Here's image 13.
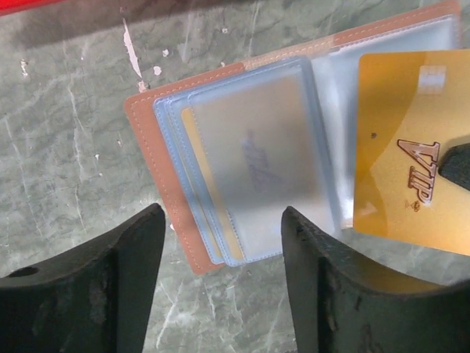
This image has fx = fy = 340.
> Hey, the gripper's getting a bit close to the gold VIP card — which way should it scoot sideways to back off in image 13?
left
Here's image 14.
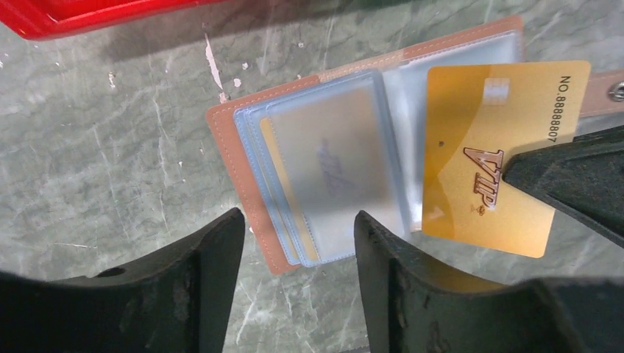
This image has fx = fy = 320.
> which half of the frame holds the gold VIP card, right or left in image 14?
right
